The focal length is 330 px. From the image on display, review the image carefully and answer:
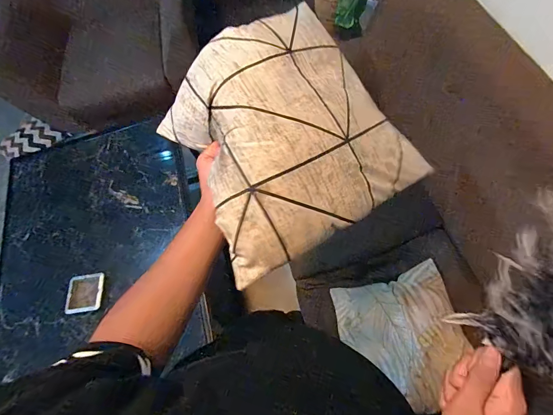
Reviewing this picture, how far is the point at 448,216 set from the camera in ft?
3.238

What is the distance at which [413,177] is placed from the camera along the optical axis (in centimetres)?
51.1

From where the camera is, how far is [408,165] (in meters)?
0.508

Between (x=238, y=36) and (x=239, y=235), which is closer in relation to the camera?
(x=239, y=235)

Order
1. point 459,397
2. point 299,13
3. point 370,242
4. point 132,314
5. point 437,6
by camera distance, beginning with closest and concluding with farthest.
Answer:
point 459,397 < point 132,314 < point 299,13 < point 437,6 < point 370,242

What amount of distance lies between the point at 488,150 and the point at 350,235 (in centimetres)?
49.4

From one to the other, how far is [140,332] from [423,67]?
100.3 cm

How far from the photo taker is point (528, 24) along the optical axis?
931mm

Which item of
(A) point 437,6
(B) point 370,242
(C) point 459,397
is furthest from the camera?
(B) point 370,242

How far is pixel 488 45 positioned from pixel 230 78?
0.773 meters

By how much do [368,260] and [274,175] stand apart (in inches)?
31.64

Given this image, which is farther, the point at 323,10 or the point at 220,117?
the point at 323,10

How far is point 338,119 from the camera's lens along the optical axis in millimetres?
446

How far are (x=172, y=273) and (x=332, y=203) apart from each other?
0.228 m

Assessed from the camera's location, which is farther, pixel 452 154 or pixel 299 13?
pixel 452 154

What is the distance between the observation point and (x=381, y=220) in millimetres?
1108

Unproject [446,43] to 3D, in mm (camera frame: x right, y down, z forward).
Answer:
(496, -477, 901)

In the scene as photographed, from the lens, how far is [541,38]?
91.9cm

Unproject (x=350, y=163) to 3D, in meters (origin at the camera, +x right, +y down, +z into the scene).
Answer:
(0.102, -0.060, 0.445)

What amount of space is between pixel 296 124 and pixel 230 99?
3.71 inches

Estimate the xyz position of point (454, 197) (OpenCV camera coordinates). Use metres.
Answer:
(0.539, -0.031, 0.970)

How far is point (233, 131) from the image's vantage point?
41.5cm

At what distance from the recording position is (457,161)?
3.104 feet
